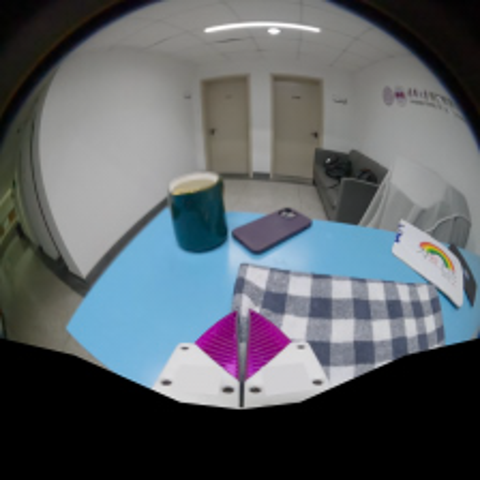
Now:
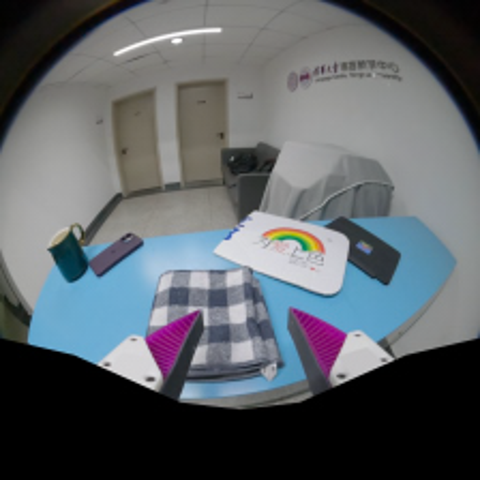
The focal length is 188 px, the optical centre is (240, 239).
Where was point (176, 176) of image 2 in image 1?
[266, 167]
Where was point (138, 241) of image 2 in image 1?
[305, 220]
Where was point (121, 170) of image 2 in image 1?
[207, 149]
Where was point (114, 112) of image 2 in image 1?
[203, 91]
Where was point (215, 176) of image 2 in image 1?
[304, 175]
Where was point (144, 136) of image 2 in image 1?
[236, 120]
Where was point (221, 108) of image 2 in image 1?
[317, 107]
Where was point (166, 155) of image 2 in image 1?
[258, 143]
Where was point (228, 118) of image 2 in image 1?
[323, 119]
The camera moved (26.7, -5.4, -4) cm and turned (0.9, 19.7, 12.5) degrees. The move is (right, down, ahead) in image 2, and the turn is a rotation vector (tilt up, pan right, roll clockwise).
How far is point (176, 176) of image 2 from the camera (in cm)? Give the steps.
Match in image 1: (266, 167)
Lens distortion: too large to triangulate
Estimated depth ≈ 335.8 cm
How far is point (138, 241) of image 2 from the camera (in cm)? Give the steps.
Match in image 1: (305, 220)
Lens distortion: too large to triangulate
Estimated depth ≈ 45.1 cm
